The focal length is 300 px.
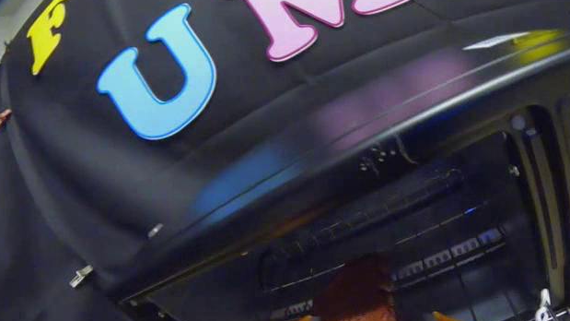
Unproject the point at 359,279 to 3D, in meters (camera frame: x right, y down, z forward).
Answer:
(0.044, 0.085, 0.172)

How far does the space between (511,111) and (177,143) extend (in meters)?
0.713

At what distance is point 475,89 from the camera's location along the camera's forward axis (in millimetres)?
69

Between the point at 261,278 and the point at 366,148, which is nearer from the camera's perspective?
the point at 366,148

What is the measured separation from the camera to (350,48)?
1.893 feet

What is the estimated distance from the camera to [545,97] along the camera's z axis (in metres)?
0.060

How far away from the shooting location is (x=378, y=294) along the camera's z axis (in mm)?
150

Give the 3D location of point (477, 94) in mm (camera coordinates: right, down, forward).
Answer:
(50, -23, 68)

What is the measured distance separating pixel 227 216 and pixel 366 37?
0.583m

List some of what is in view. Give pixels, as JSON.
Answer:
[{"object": "rack", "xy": [450, 260]}]

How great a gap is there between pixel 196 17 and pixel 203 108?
0.256 m

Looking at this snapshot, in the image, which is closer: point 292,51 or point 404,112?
point 404,112

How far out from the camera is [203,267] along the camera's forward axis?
0.118 meters

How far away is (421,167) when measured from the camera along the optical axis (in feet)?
0.256

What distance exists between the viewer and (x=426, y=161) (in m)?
0.077

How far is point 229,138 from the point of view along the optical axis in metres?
0.675

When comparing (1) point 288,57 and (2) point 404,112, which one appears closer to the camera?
(2) point 404,112

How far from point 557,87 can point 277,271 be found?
289 mm
